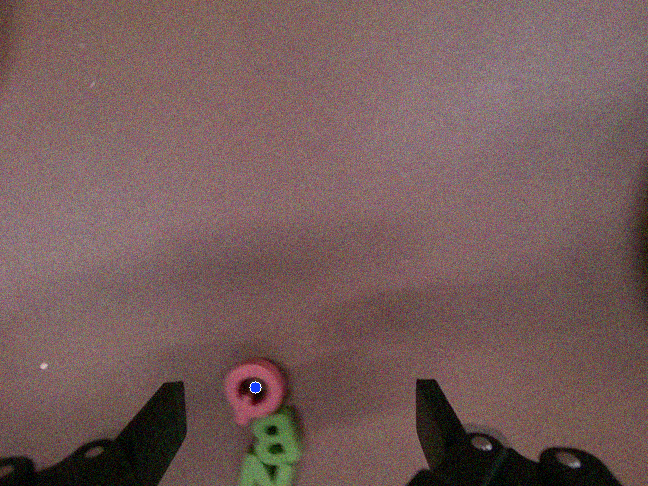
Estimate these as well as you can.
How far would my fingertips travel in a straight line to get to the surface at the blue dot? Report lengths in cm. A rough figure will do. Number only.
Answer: 8
